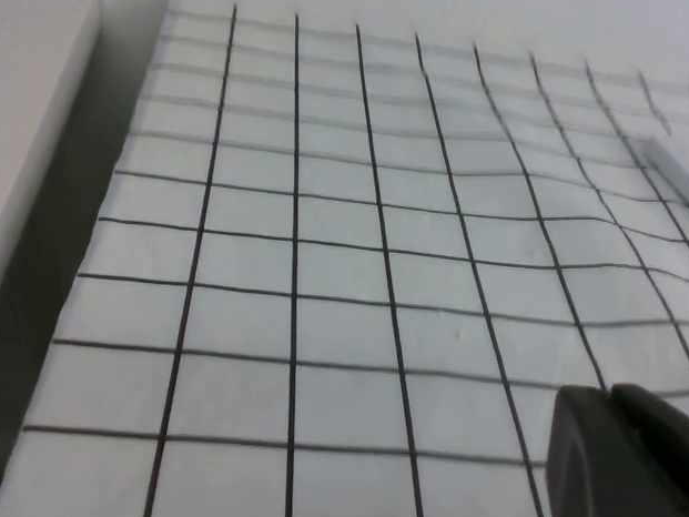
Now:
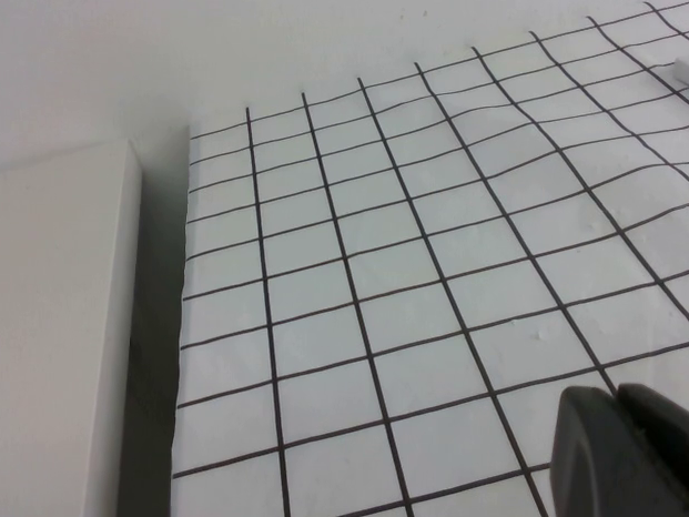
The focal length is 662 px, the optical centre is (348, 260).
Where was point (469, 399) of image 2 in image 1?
[379, 370]
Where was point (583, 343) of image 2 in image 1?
[496, 355]
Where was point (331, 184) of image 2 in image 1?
[301, 119]
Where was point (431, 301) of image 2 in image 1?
[368, 266]
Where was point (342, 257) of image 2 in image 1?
[293, 194]
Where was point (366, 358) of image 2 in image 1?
[290, 297]
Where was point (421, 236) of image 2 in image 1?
[375, 203]
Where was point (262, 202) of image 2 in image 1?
[226, 106]
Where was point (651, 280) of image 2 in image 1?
[572, 321]
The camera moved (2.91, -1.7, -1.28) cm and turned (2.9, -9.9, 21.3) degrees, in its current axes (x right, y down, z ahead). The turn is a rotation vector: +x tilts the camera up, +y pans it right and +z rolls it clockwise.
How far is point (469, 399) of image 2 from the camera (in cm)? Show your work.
Match in image 1: (379, 370)
Lens distortion: small
With the camera's turn undone = (379, 370) rotated by (-2.9, 9.9, -21.3) degrees = (540, 367)
Parallax in x = 540 - 469 = 71 px
Pixels from centre = 540 - 348 = 192 px
Depth = (focal length · move right - pixels from centre · move ahead) / parallax = (662 · 2.91 - 192 · (-1.28)) / 71 = (1926.42 - (-245.76)) / 71 = 2172.18 / 71 = 30.6 cm
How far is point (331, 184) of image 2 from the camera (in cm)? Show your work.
Match in image 1: (301, 119)
Lens distortion: small
With the camera's turn undone = (301, 119) rotated by (-2.9, 9.9, -21.3) degrees = (372, 159)
Parallax in x = 372 - 331 = 41 px
Pixels from centre = 372 - 348 = 24 px
Depth = (focal length · move right - pixels from centre · move ahead) / parallax = (662 · 2.91 - 24 · (-1.28)) / 41 = (1926.42 - (-30.72)) / 41 = 1957.14 / 41 = 47.7 cm
